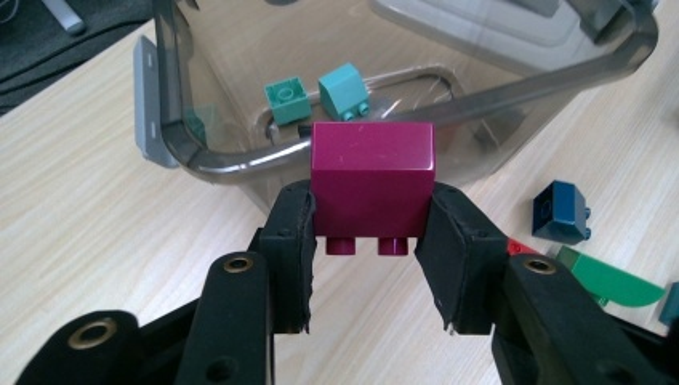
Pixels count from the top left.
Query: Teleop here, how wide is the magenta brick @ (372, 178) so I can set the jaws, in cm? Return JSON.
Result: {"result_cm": 3.3}
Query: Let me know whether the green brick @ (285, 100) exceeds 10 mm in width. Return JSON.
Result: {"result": true}
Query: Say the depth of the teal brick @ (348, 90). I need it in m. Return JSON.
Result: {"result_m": 0.286}
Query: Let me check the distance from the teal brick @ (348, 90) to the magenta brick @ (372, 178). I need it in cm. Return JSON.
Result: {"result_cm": 20.9}
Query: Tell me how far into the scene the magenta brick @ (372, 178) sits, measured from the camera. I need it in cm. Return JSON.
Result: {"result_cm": 9.4}
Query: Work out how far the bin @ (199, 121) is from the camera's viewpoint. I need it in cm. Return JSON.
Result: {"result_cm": 17.6}
